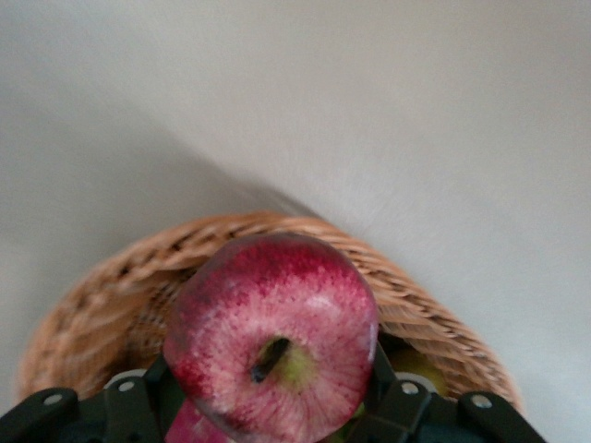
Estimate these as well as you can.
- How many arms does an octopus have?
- An octopus has eight arms.
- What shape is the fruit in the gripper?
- It is roundish, with a dip around the stem.
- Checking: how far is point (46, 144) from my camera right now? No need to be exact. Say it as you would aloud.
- twenty-one centimetres
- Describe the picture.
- A black gripper holds a red apple over a brown wicker basket with more fruit in it, on a plain pale surface.
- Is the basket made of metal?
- No, it's woven wicker.
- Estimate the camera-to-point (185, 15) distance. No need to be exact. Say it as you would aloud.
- twenty-one centimetres
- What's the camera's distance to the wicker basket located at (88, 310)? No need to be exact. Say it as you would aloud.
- seventeen centimetres
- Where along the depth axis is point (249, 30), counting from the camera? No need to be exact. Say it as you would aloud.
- twenty-two centimetres
